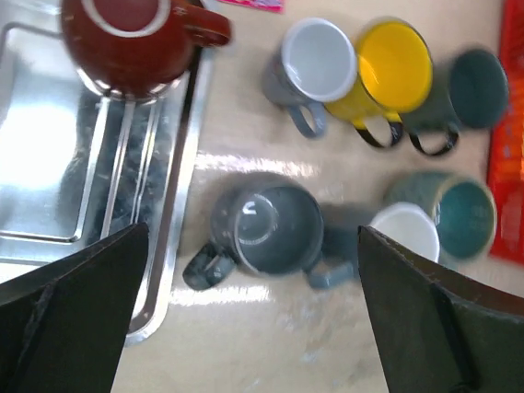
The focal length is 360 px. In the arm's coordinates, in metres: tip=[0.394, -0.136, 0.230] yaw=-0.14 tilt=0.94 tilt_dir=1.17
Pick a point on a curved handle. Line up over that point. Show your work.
Curved handle: pixel (208, 268)
Spot straight below the gripper: (186, 210)
Gap right in the picture ≈ 0.009 m
Gap up in the picture ≈ -0.042 m
Picture right, in the arm's axes = (cos(yaw), sin(yaw)) = (cos(-0.14), sin(-0.14)) = (0.990, -0.140)
Picture up, in the arm's axes = (-sin(yaw), cos(yaw)) = (0.140, 0.990)
Move = gap right · picture right + gap up · picture up = 0.009 · (0.990, -0.140) + (-0.042) · (0.140, 0.990) = (0.003, -0.043) m
Goal = tip + move = (0.394, -0.136) + (0.003, -0.043) = (0.397, -0.179) m
Distance to move = √(0.003² + (-0.043)²) = 0.043 m
Lined up before moving (within 0.02 m)? 0.043 ≥ 0.02, so no
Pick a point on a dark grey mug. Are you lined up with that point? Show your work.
Dark grey mug: pixel (266, 220)
Spot straight below the gripper: (186, 210)
Gap right in the picture ≈ 0.082 m
Gap up in the picture ≈ -0.012 m
Picture right, in the arm's axes = (cos(yaw), sin(yaw)) = (cos(-0.14), sin(-0.14)) = (0.990, -0.140)
Picture up, in the arm's axes = (-sin(yaw), cos(yaw)) = (0.140, 0.990)
Move = gap right · picture right + gap up · picture up = 0.082 · (0.990, -0.140) + (-0.012) · (0.140, 0.990) = (0.080, -0.023) m
Goal = tip + move = (0.394, -0.136) + (0.080, -0.023) = (0.474, -0.159) m
Distance to move = √(0.080² + (-0.023)²) = 0.083 m
Lined up (within 0.02 m)? 0.083 ≥ 0.02, so no
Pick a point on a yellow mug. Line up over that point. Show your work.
Yellow mug: pixel (392, 84)
Spot straight below the gripper: (186, 210)
Gap right in the picture ≈ 0.210 m
Gap up in the picture ≈ 0.135 m
Picture right, in the arm's axes = (cos(yaw), sin(yaw)) = (cos(-0.14), sin(-0.14)) = (0.990, -0.140)
Picture up, in the arm's axes = (-sin(yaw), cos(yaw)) = (0.140, 0.990)
Move = gap right · picture right + gap up · picture up = 0.210 · (0.990, -0.140) + 0.135 · (0.140, 0.990) = (0.227, 0.104) m
Goal = tip + move = (0.394, -0.136) + (0.227, 0.104) = (0.621, -0.032) m
Distance to move = √(0.227² + 0.104²) = 0.250 m
Lined up before moving (within 0.02 m)? 0.250 ≥ 0.02, so no
